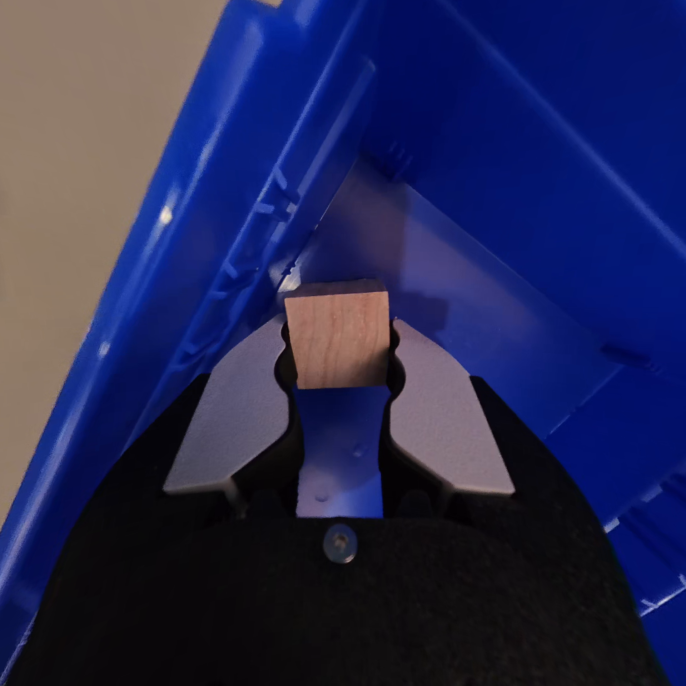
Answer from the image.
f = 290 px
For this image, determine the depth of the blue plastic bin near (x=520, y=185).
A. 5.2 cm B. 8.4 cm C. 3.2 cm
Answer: B
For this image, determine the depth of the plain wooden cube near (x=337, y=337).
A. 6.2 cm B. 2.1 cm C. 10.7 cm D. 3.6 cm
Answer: C
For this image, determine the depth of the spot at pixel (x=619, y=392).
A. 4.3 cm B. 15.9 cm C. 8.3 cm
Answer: B
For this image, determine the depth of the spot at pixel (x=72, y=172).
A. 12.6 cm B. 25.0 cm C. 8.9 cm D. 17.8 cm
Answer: A
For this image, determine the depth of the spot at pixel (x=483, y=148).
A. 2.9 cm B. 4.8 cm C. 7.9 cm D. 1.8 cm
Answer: C
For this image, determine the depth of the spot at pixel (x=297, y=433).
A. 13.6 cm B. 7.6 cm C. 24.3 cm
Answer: B
